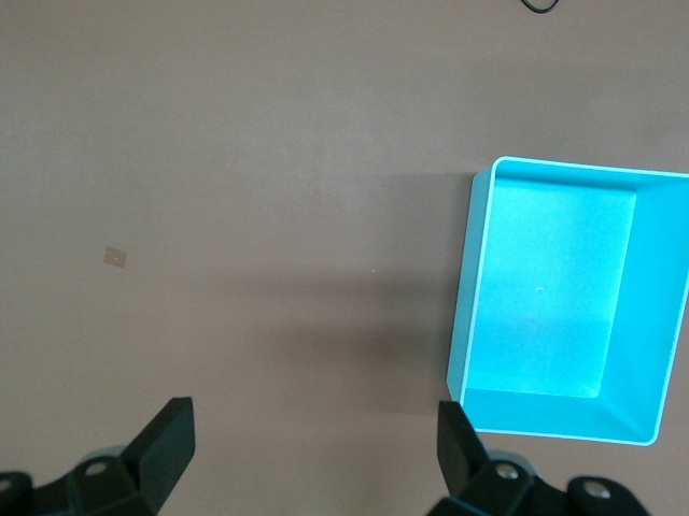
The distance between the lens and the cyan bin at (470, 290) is 49.6 cm.
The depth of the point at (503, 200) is 55.2 cm.
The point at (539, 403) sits 55.8 cm from the camera.
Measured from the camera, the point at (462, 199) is 55.4 cm away.
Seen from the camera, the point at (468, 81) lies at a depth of 53.4 cm.
